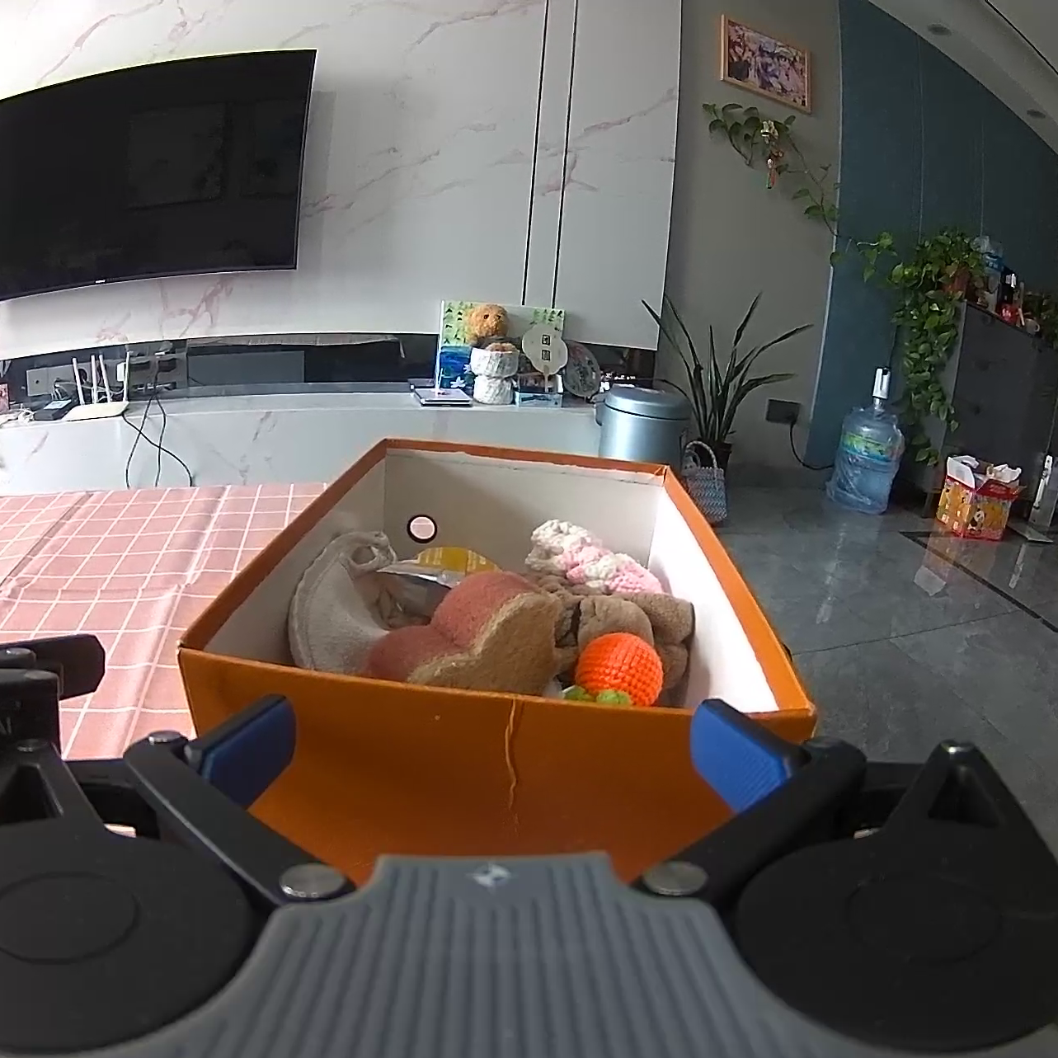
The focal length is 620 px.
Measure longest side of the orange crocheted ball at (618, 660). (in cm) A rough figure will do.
4 cm

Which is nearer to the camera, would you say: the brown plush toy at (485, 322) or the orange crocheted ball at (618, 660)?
the orange crocheted ball

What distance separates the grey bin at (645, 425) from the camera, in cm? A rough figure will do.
159 cm

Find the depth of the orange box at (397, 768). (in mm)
190 mm

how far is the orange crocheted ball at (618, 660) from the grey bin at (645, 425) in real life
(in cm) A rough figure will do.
140 cm

